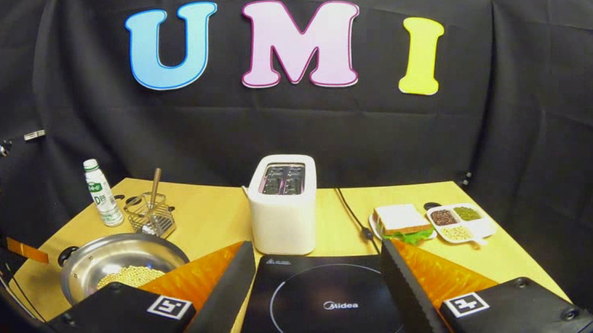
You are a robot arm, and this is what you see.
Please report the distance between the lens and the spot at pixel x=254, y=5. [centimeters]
About 64.0 centimeters.
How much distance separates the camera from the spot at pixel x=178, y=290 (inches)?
The depth is 3.8 inches.
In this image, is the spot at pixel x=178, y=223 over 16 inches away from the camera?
Yes
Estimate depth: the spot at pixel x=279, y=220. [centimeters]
46.5 centimeters from the camera.
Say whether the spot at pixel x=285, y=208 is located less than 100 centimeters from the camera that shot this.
Yes
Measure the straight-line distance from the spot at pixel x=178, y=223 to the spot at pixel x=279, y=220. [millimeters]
Roughly 310 millimeters.
